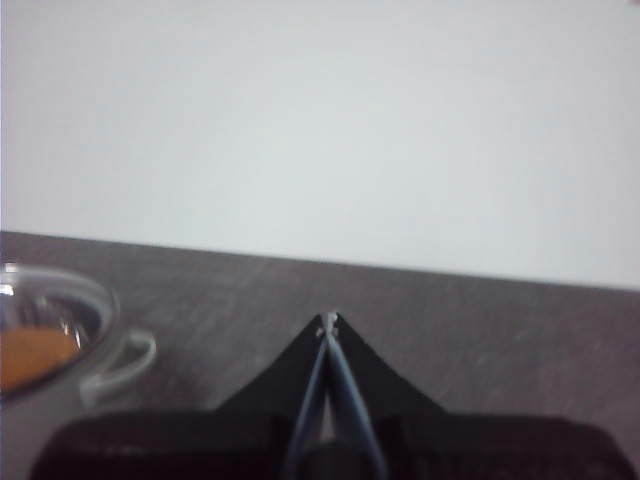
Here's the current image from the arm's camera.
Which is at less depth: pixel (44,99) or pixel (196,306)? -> Pixel (196,306)
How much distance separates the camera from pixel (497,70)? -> 69.4 centimetres
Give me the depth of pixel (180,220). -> 87.3 centimetres
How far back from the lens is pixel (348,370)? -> 9.5 centimetres
